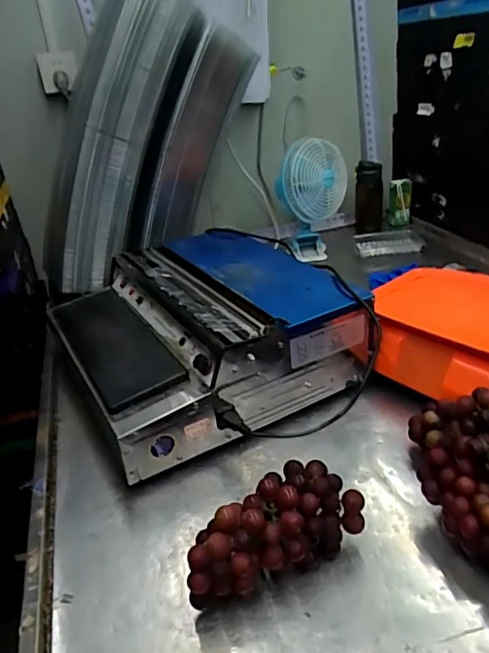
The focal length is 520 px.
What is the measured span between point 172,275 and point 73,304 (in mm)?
265

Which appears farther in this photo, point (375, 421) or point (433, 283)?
point (433, 283)

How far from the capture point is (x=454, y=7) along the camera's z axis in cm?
124.7

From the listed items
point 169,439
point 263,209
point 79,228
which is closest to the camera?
point 169,439

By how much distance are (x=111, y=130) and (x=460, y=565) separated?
1.10 metres

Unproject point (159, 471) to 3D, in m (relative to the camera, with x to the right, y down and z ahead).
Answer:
(-0.126, 0.213, 0.769)

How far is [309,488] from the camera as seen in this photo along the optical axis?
24.18 inches

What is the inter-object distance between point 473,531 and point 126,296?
0.80m

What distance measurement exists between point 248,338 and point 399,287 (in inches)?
14.65

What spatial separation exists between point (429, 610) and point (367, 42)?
1.52 m

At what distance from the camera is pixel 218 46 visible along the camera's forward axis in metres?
1.11

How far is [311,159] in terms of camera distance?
1.32m

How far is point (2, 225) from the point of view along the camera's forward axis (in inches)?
54.82

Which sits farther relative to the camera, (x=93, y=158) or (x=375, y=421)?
(x=93, y=158)

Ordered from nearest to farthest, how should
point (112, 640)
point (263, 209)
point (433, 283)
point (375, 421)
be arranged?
1. point (112, 640)
2. point (375, 421)
3. point (433, 283)
4. point (263, 209)

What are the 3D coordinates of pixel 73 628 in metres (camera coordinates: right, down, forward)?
(-0.190, 0.335, 0.580)

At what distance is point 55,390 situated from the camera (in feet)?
3.42

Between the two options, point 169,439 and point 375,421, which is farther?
point 375,421

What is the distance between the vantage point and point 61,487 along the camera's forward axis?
0.81 m

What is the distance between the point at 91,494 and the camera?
777 millimetres

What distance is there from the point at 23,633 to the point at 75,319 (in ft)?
2.20

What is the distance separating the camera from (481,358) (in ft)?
2.52

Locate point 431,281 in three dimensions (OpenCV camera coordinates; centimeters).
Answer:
(35.5, -8.5, 99.3)
